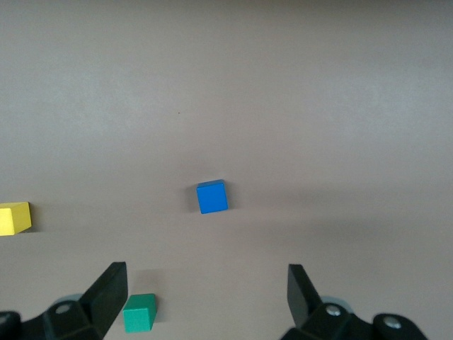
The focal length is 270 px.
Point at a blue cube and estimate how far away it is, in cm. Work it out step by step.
Position in the image: (212, 197)
Edge pixels: (197, 199), (226, 194)
Size in the image = sqrt((226 - 197)^2 + (199 - 194)^2) = 29 px
True size: about 5.3 cm
Distance = focal length * true size / size in the image = 270 * 5.3 / 29 = 49.3 cm
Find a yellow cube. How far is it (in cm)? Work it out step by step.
Position in the image: (14, 218)
Edge pixels: (14, 203), (16, 234)
Size in the image = sqrt((16 - 14)^2 + (234 - 203)^2) = 31 px
True size: about 5.7 cm
Distance = focal length * true size / size in the image = 270 * 5.7 / 31 = 49.6 cm
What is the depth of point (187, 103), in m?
0.517
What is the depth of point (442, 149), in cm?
55.4
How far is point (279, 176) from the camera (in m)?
0.544
